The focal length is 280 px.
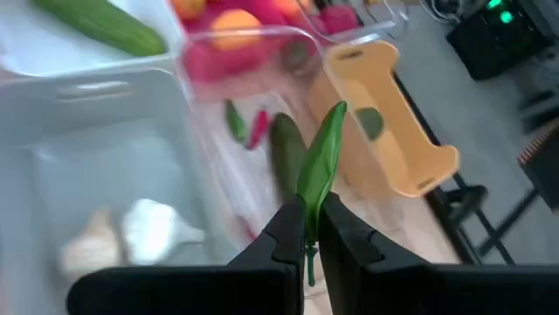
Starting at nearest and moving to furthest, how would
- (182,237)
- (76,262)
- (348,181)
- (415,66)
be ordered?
(76,262) < (182,237) < (348,181) < (415,66)

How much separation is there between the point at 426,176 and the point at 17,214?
0.421 meters

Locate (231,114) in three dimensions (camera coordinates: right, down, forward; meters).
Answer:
(-0.061, -0.053, 0.340)

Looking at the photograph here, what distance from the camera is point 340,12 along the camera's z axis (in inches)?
16.00

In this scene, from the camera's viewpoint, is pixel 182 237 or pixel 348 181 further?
pixel 348 181

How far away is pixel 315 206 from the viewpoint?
0.094 metres

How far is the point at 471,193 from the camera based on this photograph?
431 millimetres

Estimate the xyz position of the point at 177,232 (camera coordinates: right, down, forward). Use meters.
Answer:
(-0.093, 0.065, 0.250)

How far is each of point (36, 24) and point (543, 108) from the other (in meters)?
3.328

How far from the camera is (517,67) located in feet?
8.366

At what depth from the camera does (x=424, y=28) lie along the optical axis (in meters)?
2.291

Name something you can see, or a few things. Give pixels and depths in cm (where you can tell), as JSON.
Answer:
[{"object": "slim green pepper", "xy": [321, 166]}, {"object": "clear tray", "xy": [262, 175]}, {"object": "pale grey-blue tray", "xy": [52, 140], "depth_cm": 26.4}]

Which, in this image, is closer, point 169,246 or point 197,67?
point 169,246

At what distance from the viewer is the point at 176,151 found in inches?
12.08

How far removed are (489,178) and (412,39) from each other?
1151 mm

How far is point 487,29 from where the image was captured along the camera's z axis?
221.0 centimetres

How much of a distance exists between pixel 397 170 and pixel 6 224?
424 millimetres

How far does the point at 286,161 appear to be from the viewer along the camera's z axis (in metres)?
0.325
